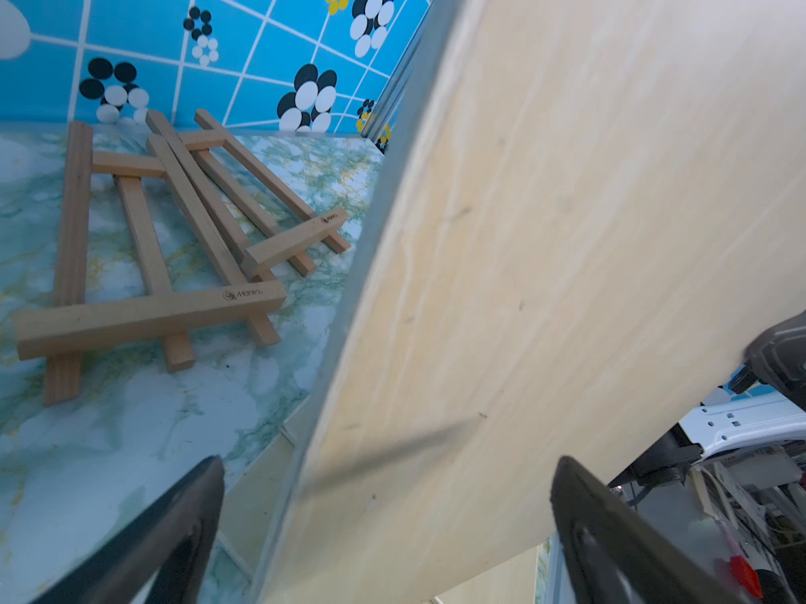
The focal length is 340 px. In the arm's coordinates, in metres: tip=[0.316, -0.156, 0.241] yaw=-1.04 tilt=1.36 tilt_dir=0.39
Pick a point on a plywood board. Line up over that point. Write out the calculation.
Plywood board: at (608, 217)
Where the gripper would land: (369, 482)
Gap right in the picture ≈ 0.013 m
Gap up in the picture ≈ 0.030 m
Picture right, in the arm's axes = (cos(yaw), sin(yaw)) = (cos(-1.04), sin(-1.04)) = (0.506, -0.862)
Picture up, in the arm's axes = (-sin(yaw), cos(yaw)) = (0.862, 0.506)
Move = gap right · picture right + gap up · picture up = 0.013 · (0.506, -0.862) + 0.030 · (0.862, 0.506) = (0.032, 0.004) m
New position = tip + move = (0.316, -0.156) + (0.032, 0.004) = (0.348, -0.152) m
Length of the move = √(0.032² + 0.004²) = 0.032 m
Lined up before moving (within 0.02 m)? 0.032 ≥ 0.02, so no
